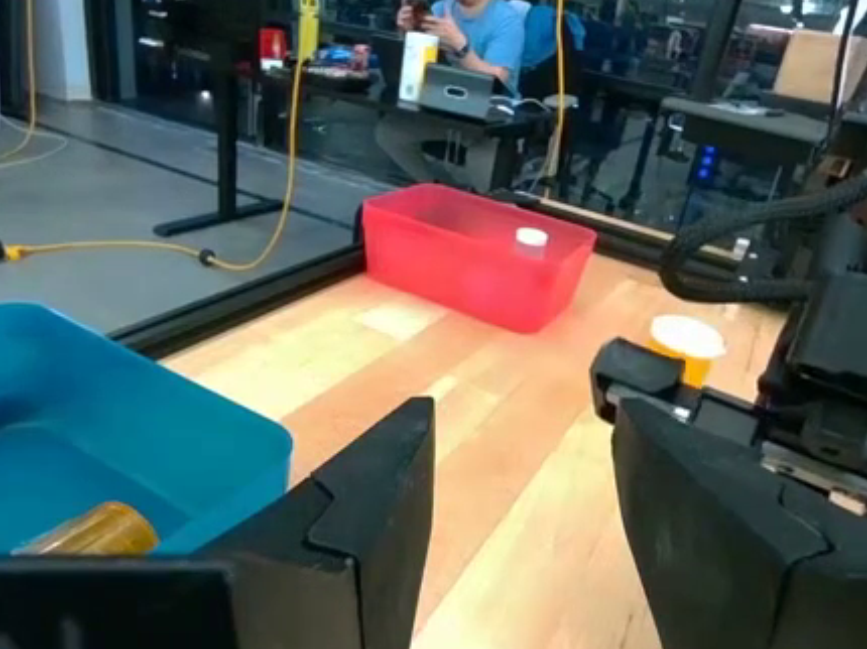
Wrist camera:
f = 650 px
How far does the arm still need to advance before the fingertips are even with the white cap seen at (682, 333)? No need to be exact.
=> 30 cm
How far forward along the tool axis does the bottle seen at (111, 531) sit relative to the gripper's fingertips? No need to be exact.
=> 9 cm
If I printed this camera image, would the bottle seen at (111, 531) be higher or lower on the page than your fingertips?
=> lower
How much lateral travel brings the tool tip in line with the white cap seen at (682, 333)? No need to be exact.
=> right by 13 cm
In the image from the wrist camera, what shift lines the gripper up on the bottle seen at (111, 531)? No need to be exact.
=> left by 14 cm, down by 9 cm
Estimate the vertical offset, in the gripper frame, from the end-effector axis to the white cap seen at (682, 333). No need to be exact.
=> down by 10 cm
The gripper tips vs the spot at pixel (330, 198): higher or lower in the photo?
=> lower
